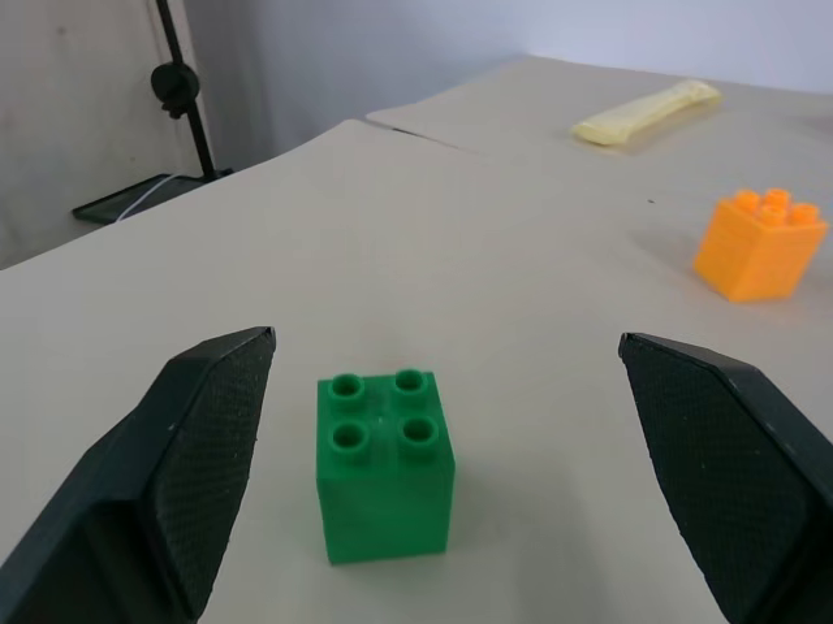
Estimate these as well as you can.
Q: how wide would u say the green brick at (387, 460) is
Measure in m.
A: I'd put it at 0.031 m.
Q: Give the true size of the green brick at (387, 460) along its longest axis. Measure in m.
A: Approximately 0.047 m.
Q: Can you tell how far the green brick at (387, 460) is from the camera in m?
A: Roughly 0.116 m.
